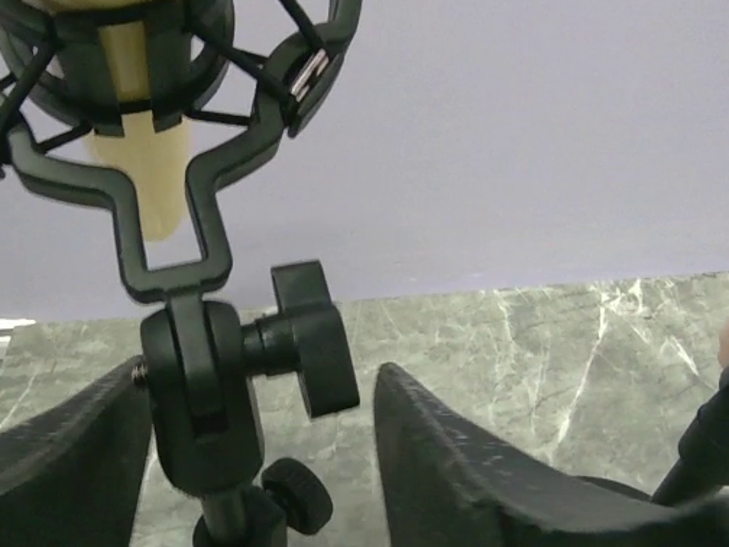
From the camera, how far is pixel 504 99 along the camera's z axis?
376 mm

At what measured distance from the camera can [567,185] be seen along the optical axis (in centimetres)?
42.6

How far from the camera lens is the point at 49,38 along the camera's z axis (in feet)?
0.325

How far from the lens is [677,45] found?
0.374m

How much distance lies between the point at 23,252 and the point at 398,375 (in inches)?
13.51

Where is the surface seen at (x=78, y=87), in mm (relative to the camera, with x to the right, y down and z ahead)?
(-53, -35, 112)

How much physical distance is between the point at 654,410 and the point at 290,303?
0.349 m

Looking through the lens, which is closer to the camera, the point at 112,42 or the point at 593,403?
the point at 112,42

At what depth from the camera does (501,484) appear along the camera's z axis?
80mm

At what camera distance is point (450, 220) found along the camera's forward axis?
428 mm

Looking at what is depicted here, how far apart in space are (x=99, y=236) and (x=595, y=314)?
0.339m

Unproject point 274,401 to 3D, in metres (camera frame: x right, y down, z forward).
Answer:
(-0.056, 0.078, 0.376)

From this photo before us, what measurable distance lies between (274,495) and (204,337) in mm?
80

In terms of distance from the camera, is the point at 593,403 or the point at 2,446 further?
the point at 593,403

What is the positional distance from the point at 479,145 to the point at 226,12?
0.957 ft

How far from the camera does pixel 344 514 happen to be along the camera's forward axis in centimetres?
32.6

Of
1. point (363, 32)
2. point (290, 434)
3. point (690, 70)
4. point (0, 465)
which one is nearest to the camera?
point (0, 465)

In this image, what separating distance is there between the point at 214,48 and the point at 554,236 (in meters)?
0.368

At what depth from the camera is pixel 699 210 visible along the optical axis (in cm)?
45.9

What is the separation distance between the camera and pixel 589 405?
0.392 metres

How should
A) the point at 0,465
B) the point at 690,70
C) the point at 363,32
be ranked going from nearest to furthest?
the point at 0,465 → the point at 363,32 → the point at 690,70

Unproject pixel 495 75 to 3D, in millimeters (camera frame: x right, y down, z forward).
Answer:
(72, -111, 366)

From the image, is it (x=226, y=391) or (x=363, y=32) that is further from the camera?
(x=363, y=32)
